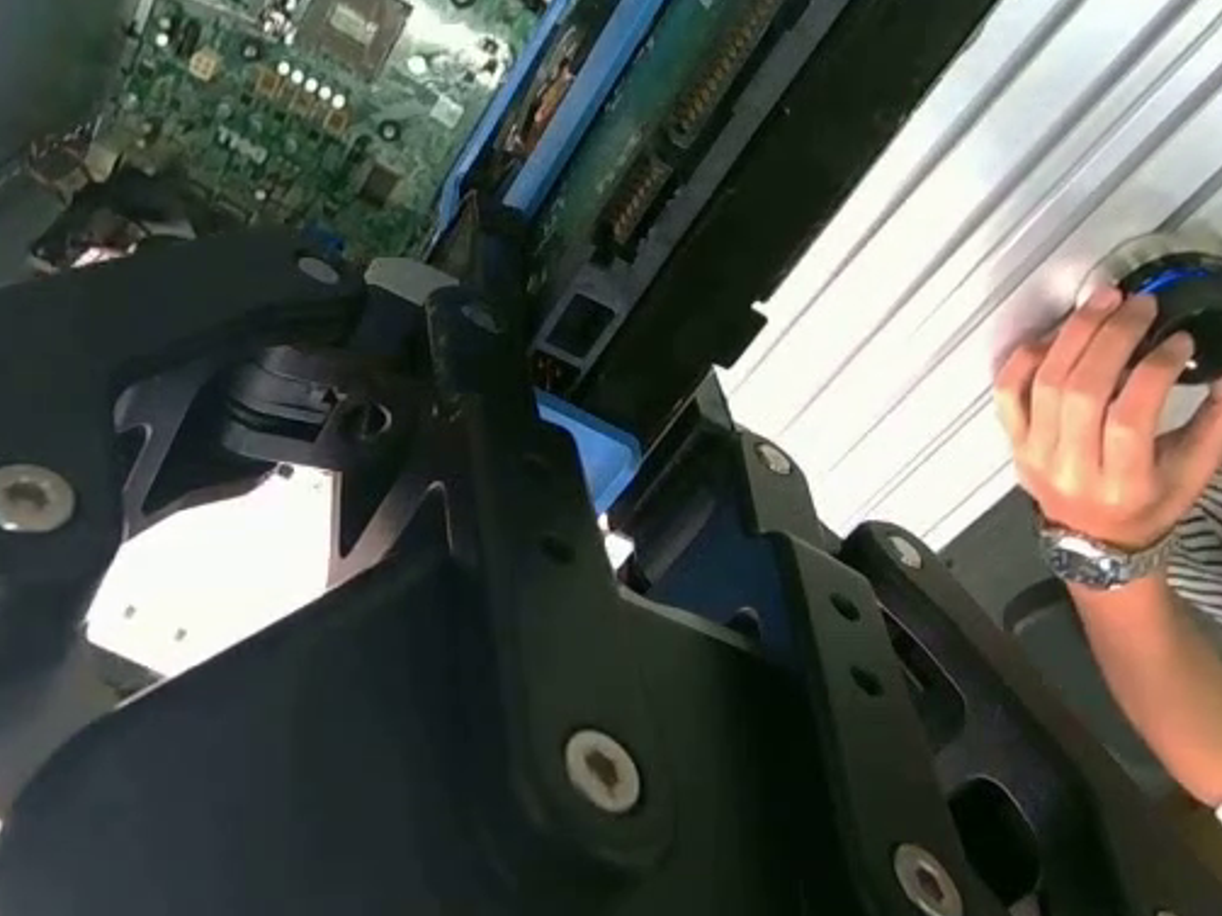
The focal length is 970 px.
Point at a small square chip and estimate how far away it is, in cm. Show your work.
Location: (353, 20)
Endpoints: (312, 0), (395, 41)
Apparent span = sqrt((395 - 312)**2 + (41 - 0)**2) = 93 px
True span ~ 4.2 cm
Depth = focal length * true span / apparent span = 970 * 4.2 / 93 = 43.8 cm
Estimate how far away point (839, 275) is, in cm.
50.5
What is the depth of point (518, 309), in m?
0.13
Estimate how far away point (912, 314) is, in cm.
51.3
